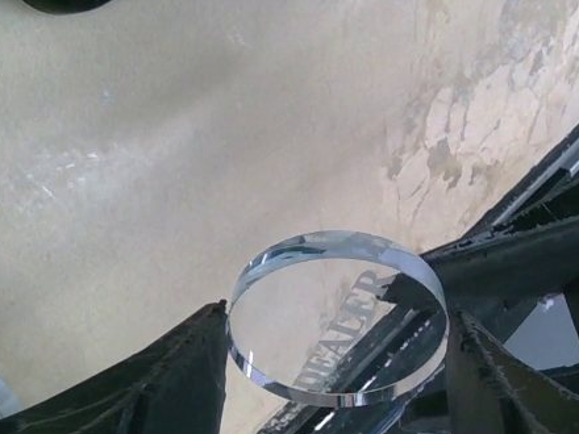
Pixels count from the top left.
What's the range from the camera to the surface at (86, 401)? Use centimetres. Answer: About 8.9 centimeters
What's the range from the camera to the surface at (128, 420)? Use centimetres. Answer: About 8.3 centimeters
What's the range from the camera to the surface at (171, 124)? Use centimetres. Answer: About 27.3 centimeters
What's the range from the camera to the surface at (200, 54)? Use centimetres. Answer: About 27.1 centimeters
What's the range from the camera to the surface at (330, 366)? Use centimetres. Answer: About 14.7 centimeters
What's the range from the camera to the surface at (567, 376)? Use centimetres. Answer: About 13.3 centimeters
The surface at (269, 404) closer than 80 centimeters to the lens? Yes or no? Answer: Yes
